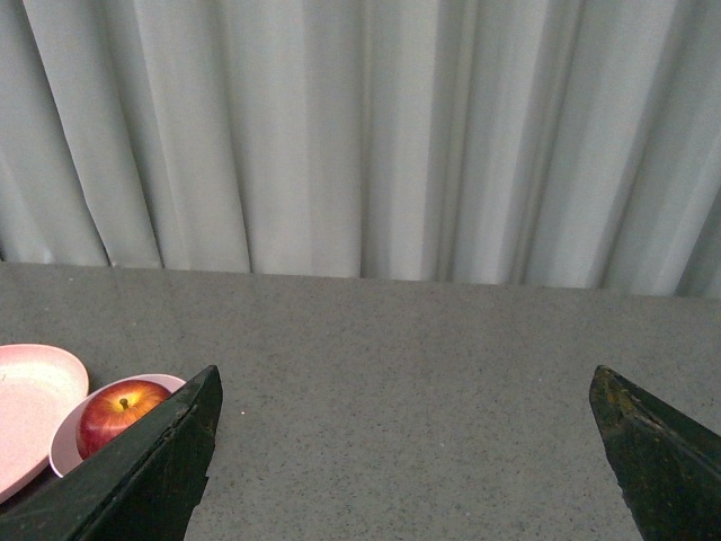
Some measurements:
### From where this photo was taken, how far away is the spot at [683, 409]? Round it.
Around 48cm.

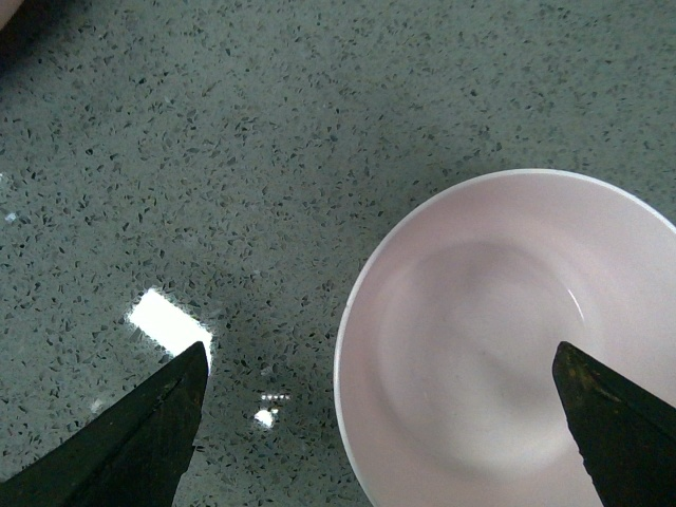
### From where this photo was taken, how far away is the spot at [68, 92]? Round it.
Around 16cm.

